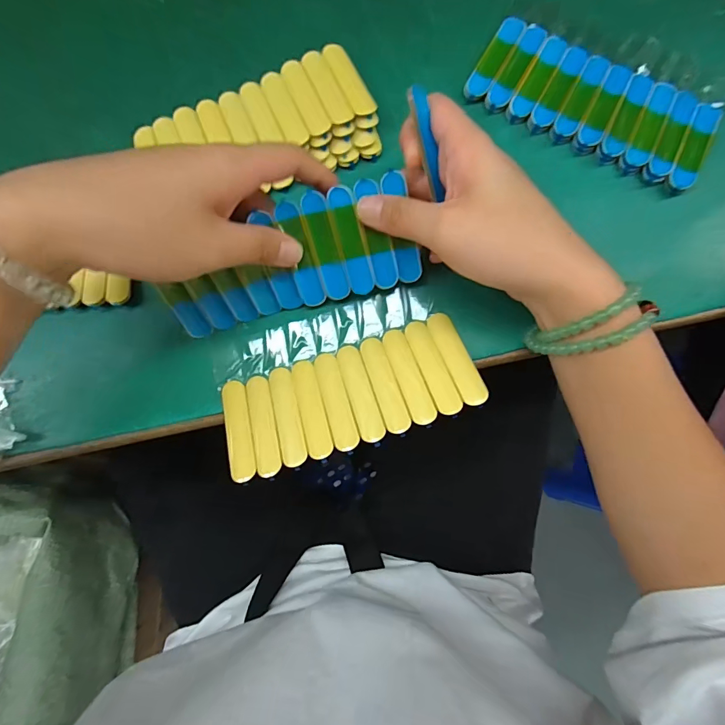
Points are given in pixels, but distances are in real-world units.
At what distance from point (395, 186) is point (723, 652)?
0.29 metres

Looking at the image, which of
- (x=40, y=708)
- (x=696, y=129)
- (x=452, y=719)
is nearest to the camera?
(x=452, y=719)

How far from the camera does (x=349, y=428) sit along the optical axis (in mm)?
246

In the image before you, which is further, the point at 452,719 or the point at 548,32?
the point at 548,32

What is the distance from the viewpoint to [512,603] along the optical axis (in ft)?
1.31

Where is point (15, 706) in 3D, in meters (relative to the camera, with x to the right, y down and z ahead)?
(-0.304, 0.302, 0.374)

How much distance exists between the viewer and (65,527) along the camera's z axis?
0.40m

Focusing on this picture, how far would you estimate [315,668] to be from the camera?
0.775ft

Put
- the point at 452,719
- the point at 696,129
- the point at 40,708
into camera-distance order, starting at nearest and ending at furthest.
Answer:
the point at 452,719 < the point at 696,129 < the point at 40,708

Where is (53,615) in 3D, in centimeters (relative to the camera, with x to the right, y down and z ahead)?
(-27.3, 22.3, 37.7)

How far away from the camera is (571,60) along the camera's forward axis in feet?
0.91

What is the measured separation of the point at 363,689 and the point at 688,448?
0.685 feet

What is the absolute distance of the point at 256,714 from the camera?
0.21 m

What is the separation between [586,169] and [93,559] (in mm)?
531

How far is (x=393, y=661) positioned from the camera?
239 millimetres

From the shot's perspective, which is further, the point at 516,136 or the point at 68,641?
the point at 68,641

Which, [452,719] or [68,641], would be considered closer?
[452,719]

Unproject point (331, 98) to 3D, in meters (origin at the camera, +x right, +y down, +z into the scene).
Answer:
(-0.020, -0.169, 0.273)

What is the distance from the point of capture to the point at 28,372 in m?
0.28

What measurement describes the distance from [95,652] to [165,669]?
0.666 ft

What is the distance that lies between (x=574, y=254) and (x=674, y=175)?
4.91 inches

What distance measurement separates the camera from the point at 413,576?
350mm

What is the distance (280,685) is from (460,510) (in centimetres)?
24.0
